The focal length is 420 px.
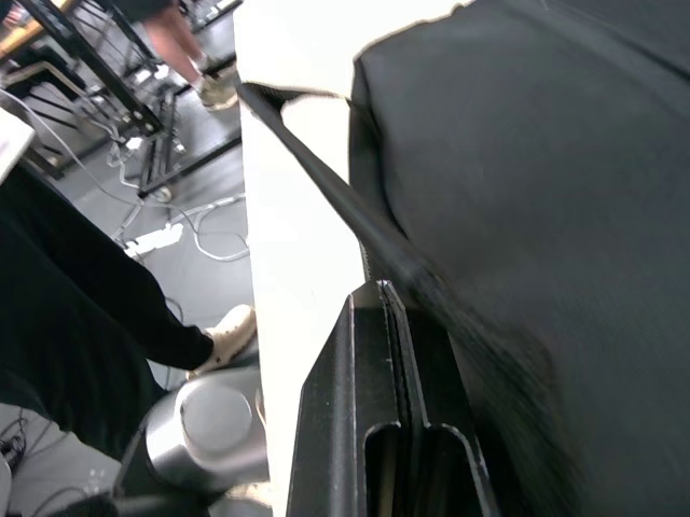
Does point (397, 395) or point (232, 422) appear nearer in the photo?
point (397, 395)

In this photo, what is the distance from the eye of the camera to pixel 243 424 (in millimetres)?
343

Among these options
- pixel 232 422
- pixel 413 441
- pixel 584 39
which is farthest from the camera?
pixel 232 422

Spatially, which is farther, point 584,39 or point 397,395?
point 584,39

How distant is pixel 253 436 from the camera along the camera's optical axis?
342 millimetres

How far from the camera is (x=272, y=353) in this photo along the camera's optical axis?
0.677ft

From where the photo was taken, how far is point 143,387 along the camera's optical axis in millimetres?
783

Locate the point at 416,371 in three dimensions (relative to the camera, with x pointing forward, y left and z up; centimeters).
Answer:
(6.4, -1.1, -1.7)

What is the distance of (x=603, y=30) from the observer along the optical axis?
173mm

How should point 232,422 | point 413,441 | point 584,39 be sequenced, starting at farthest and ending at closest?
point 232,422
point 584,39
point 413,441

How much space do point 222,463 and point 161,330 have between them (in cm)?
68.5

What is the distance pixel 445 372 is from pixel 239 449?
0.325 meters

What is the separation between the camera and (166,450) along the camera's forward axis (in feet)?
1.133

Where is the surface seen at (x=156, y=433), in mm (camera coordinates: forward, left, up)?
(354, 159, -148)

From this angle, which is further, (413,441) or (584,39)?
(584,39)

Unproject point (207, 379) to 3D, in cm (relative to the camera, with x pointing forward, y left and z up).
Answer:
(36.4, 11.9, -10.5)

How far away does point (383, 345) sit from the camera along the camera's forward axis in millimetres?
69

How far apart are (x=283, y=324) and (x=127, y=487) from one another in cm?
24.2

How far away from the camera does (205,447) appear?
1.117ft

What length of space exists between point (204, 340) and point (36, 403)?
0.511 metres

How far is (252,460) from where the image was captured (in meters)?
0.343

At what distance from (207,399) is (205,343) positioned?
84.6cm

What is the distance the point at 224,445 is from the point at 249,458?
2.3 centimetres
